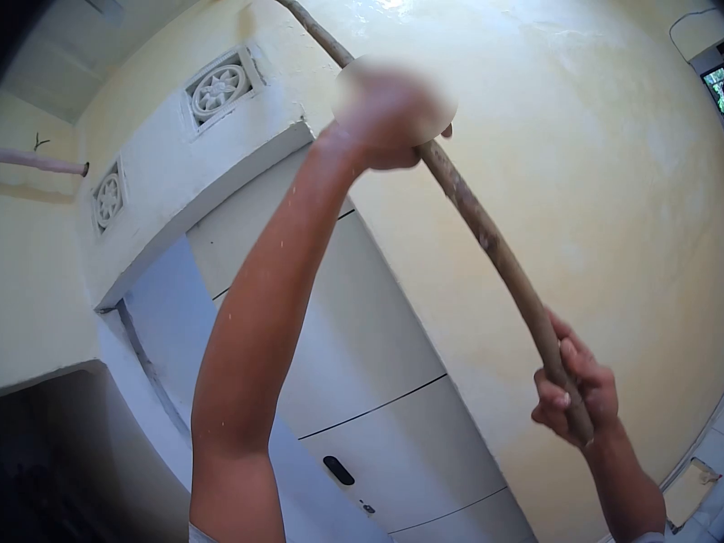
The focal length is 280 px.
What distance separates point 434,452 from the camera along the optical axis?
0.57 meters

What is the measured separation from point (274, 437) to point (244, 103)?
0.77 metres

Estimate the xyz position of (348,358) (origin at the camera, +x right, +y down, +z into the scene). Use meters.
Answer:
(-0.029, 0.179, 0.557)

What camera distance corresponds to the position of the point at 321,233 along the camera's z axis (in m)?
0.21

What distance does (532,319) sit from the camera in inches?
7.86

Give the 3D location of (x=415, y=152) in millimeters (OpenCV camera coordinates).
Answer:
(51, -116, 251)

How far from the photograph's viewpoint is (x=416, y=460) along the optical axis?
1.865 feet

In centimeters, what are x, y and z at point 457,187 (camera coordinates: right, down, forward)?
(8.3, -7.5, 22.7)

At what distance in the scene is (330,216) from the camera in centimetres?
21.7

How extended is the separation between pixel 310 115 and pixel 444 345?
0.48 metres

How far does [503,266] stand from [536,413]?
0.488 feet

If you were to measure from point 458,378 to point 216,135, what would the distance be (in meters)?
0.67

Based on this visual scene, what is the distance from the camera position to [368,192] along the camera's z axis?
0.45 m

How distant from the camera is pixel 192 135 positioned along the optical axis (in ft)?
1.55

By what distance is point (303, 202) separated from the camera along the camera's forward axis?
0.672 feet

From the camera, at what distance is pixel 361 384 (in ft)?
1.85
